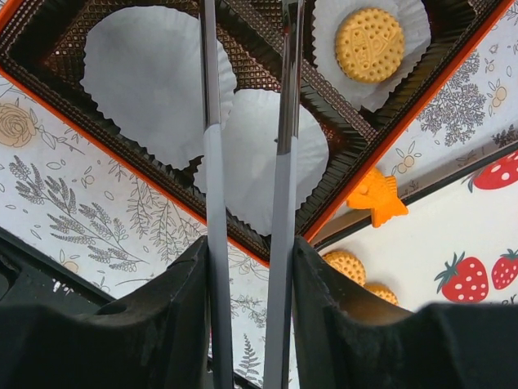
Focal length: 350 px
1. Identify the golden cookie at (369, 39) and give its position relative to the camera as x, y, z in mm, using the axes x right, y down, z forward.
(78, -108, 238)
